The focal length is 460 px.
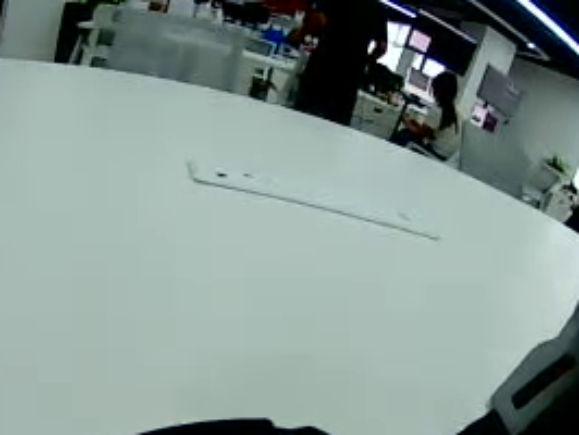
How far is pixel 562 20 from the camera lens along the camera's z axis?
447.0 cm

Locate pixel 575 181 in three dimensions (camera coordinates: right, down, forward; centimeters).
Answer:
(379.7, -68.8, 526.6)

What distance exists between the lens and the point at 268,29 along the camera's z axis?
537.0 centimetres

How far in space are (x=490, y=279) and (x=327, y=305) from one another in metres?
0.29

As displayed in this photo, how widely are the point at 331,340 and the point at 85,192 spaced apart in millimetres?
213

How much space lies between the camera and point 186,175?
42.8 centimetres

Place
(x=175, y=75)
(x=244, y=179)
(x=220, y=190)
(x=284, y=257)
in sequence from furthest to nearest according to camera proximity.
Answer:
(x=175, y=75), (x=244, y=179), (x=220, y=190), (x=284, y=257)

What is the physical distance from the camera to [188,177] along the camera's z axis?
0.42 metres

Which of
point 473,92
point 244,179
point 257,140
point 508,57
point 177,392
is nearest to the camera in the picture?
point 177,392

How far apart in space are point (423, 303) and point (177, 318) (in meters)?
0.21

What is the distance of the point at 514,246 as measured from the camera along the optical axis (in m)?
0.71

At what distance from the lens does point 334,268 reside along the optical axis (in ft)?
1.15

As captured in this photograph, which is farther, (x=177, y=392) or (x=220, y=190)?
(x=220, y=190)

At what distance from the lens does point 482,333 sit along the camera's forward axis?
1.152 ft

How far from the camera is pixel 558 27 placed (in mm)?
4520

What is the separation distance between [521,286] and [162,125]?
1.642 feet

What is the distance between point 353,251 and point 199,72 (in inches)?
50.02

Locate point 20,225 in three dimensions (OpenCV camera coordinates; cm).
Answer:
(-16.8, -0.2, 25.6)

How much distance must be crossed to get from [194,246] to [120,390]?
144mm

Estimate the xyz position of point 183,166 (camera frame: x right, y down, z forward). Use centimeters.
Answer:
(-10.3, -5.3, 45.0)

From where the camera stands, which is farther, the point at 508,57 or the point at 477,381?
the point at 508,57

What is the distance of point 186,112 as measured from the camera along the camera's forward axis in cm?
68.5

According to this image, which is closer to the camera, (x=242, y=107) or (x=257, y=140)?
(x=257, y=140)
